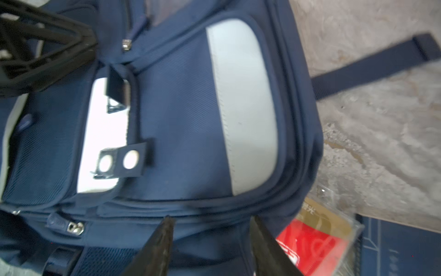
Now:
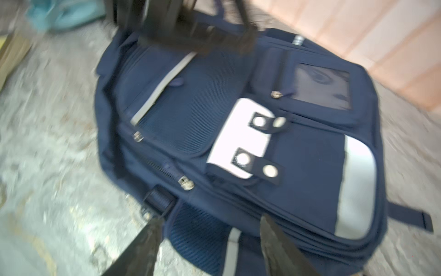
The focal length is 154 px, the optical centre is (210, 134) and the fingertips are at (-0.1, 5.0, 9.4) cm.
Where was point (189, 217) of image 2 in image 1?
[95, 262]
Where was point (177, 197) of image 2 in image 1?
[80, 244]
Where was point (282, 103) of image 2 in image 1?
[138, 48]
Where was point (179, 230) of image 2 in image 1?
out of view
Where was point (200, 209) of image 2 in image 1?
[104, 246]
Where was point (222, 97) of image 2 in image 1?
[77, 99]
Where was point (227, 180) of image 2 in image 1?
[97, 205]
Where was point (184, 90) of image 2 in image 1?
[40, 124]
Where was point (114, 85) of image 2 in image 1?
out of view
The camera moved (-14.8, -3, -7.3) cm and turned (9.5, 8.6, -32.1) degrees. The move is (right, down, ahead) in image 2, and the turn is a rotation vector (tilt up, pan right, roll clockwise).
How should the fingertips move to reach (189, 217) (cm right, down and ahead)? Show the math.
Match in image 1: (95, 262)
Lens distortion: small
Without the rotation = (95, 262) rotated by (-9.5, -8.6, 32.1) degrees = (-48, 218)
Disparity in x = -48 − 189 = -237 px
Pixels from centre = -48 − 210 = -258 px
Depth = (focal length × move right − pixels from centre × move ahead) ÷ disparity = (154 × (-14.8) − (-258) × (-7.3)) ÷ (-237) = (-2279.2 − 1883.4) ÷ (-237) = -4162.6 ÷ (-237) = 17.6 cm
Right of the camera ≈ -2.3 cm
Down from the camera ≈ 8.9 cm
Offset = (right, down, depth) − fingertips = (-2.3, 8.9, 17.6) − (-0.1, 5.0, 9.4) = (-2.2, 3.9, 8.2) cm
Between the fingers? no
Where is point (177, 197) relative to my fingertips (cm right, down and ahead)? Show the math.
Match in image 1: (80, 244)
Lens distortion: small
Without the rotation = (80, 244) rotated by (-9.5, -8.6, 32.1) degrees = (-47, 186)
Disparity in x = -47 − 177 = -224 px
Pixels from centre = -47 − 210 = -257 px
Depth = (focal length × move right − pixels from centre × move ahead) ÷ disparity = (154 × (-14.8) − (-257) × (-7.3)) ÷ (-224) = (-2279.2 − 1876.1) ÷ (-224) = -4155.3 ÷ (-224) = 18.6 cm
Right of the camera ≈ -3.9 cm
Down from the camera ≈ 7.0 cm
Offset = (right, down, depth) − fingertips = (-3.9, 7.0, 18.6) − (-0.1, 5.0, 9.4) = (-3.8, 2.0, 9.2) cm
Between the fingers? no
